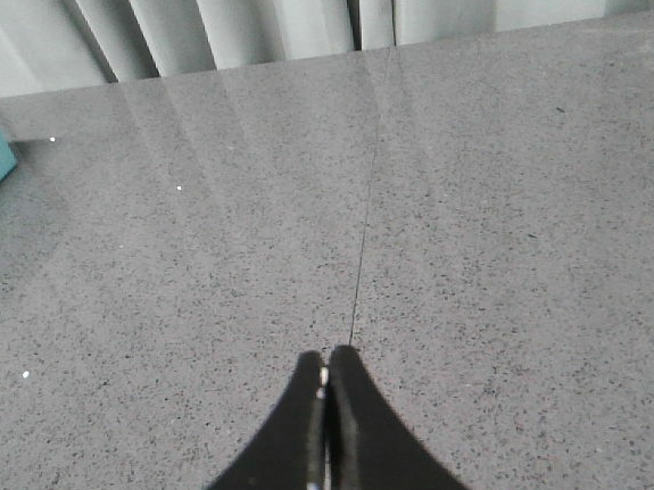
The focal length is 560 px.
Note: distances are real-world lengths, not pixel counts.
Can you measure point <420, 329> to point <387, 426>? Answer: That's roughly 28.8 centimetres.
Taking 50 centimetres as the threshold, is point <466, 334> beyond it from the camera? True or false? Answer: false
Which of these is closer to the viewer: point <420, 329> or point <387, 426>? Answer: Point <387, 426>, it seems.
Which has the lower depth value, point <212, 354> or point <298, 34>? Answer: Closer: point <212, 354>
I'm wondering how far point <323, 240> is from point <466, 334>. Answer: 14.5 centimetres
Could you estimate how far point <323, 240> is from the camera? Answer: It's 44.9 centimetres away.
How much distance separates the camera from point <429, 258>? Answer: It's 41.0 centimetres away.
